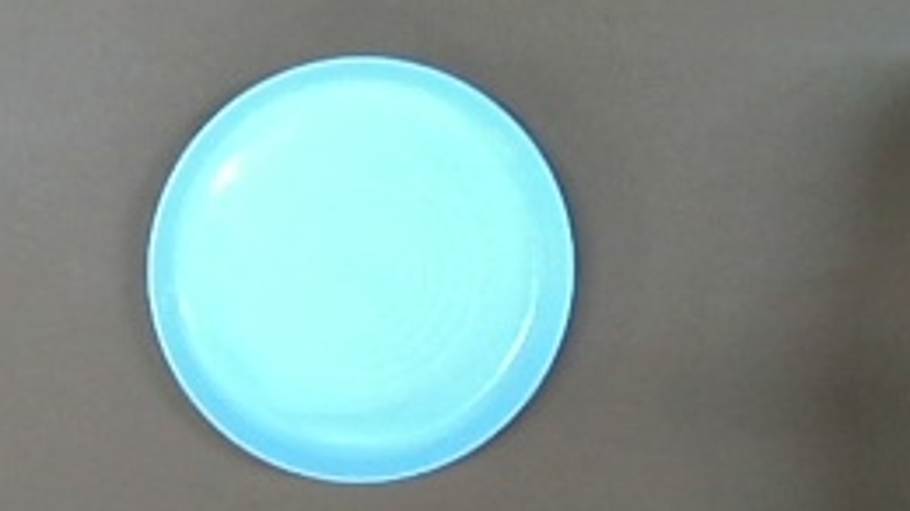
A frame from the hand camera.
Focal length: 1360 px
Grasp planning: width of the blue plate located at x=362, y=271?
Looks like 18.7 cm.
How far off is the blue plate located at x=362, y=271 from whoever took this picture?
It's roughly 60.3 cm from the lens.
